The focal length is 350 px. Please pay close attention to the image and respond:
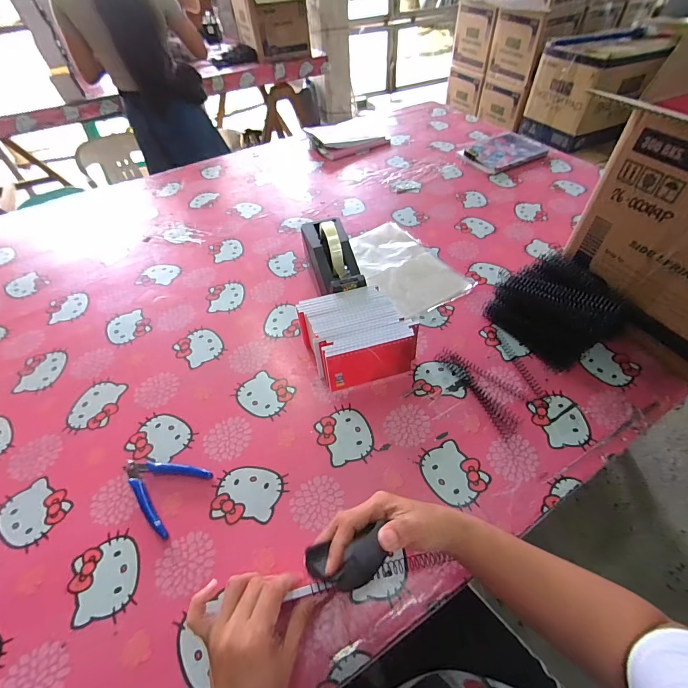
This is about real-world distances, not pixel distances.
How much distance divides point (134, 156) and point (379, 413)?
2.486 m

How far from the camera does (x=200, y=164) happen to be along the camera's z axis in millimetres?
1077

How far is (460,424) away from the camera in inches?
19.55

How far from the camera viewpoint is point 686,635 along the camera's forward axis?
266 mm

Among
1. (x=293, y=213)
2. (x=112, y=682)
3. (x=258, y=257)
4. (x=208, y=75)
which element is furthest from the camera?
(x=208, y=75)

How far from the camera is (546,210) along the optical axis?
826 millimetres

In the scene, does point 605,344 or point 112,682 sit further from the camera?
point 605,344

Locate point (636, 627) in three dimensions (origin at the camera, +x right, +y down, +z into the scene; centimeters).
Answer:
(24.4, 23.6, 28.4)

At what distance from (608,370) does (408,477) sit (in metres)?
0.365

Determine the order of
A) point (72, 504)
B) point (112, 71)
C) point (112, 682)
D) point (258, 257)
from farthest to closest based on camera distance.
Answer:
1. point (112, 71)
2. point (258, 257)
3. point (72, 504)
4. point (112, 682)

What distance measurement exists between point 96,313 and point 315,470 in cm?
53.2

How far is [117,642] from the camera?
365 millimetres

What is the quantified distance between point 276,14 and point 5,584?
6.987 ft

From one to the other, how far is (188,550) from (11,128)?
1.967 meters

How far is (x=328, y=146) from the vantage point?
3.500 ft

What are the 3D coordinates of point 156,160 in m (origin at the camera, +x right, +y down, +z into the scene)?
(-0.848, -0.832, 1.619)

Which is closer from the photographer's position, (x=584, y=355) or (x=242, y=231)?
(x=584, y=355)

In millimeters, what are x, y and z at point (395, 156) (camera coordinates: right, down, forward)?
(155, -556, 1041)

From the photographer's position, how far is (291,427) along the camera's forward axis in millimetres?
508

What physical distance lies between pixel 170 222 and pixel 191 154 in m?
1.007

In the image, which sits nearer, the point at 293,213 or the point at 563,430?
the point at 563,430

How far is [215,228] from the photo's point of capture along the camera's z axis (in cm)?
84.0

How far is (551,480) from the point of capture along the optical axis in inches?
17.41
